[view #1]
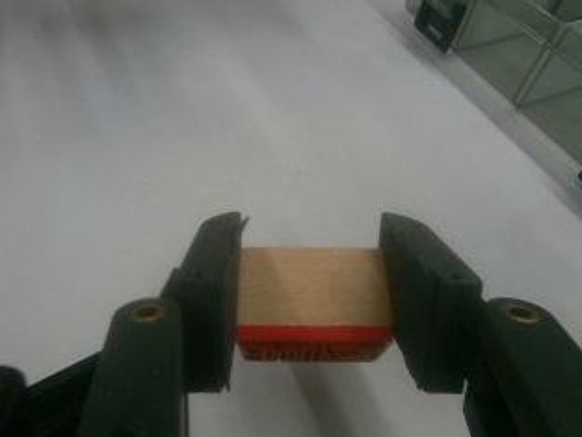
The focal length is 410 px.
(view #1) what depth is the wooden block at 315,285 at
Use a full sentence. The depth of the wooden block at 315,285 is 3.6 inches.
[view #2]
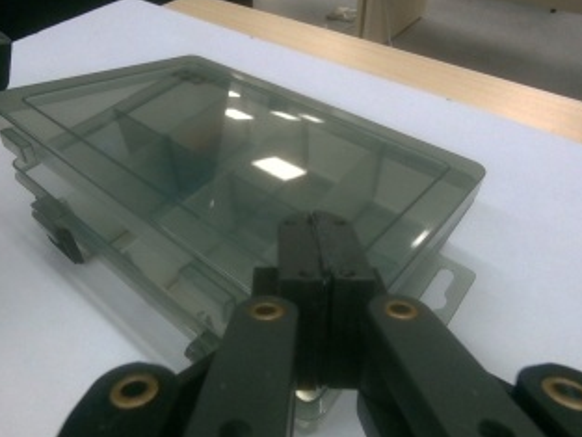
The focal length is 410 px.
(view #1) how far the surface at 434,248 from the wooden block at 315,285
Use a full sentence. Going straight from the surface at 434,248 to the wooden block at 315,285 covers 1.0 inches.
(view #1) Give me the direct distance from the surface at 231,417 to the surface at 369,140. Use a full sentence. The surface at 231,417 and the surface at 369,140 are 4.9 inches apart.
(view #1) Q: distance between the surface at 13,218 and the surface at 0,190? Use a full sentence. Going straight from the surface at 13,218 to the surface at 0,190 covers 0.7 inches.
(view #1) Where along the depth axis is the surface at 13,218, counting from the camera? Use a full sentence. Looking through the camera, the surface at 13,218 is about 6.0 inches away.
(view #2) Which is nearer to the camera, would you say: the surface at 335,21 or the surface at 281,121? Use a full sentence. Of the surface at 281,121 and the surface at 335,21, the one nearer the lens is the surface at 281,121.
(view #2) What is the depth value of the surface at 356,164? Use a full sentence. From the lens, the surface at 356,164 is about 8.2 inches away.
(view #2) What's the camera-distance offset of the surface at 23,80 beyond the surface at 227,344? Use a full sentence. Relative to the surface at 227,344, the surface at 23,80 is further back by 11.1 inches.
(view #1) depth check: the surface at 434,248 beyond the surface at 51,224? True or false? false
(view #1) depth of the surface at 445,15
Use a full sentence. Looking through the camera, the surface at 445,15 is about 7.8 inches away.
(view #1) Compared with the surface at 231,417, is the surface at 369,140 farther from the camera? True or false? true
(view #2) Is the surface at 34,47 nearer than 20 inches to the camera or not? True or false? true
